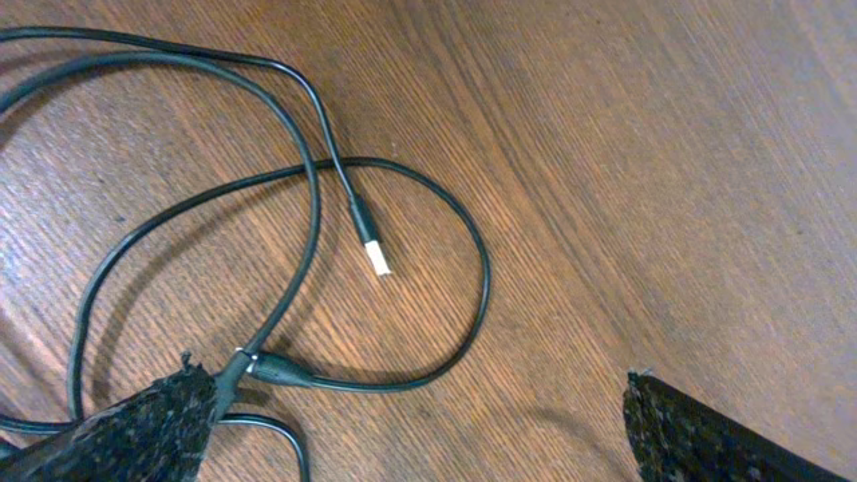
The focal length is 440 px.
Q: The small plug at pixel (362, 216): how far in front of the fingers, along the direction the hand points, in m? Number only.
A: 0.087
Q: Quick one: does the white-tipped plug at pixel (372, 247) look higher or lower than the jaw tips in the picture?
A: higher
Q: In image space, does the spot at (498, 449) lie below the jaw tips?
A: yes
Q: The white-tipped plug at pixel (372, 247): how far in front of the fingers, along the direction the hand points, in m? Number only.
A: 0.081
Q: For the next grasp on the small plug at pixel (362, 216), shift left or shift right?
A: left
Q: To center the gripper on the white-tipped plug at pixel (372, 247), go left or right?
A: left
